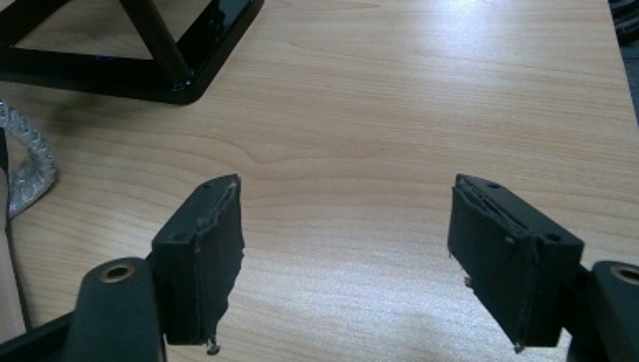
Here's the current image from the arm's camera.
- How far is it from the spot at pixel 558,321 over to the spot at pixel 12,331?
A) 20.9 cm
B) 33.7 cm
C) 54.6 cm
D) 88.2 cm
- A)
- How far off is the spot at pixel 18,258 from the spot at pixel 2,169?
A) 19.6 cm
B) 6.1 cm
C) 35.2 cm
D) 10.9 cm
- B)
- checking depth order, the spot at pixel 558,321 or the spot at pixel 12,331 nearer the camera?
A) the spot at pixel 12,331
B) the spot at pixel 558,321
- B)
